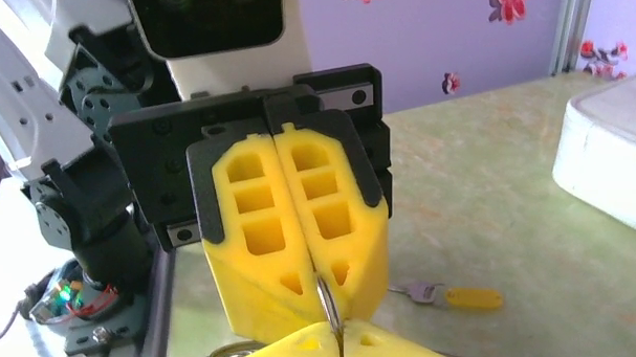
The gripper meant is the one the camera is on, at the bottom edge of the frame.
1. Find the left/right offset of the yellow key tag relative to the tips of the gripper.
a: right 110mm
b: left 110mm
a
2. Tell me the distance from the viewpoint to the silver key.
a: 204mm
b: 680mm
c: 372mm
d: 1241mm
c
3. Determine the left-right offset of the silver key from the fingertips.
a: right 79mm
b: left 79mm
a
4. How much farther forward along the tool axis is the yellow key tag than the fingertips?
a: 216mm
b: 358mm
a
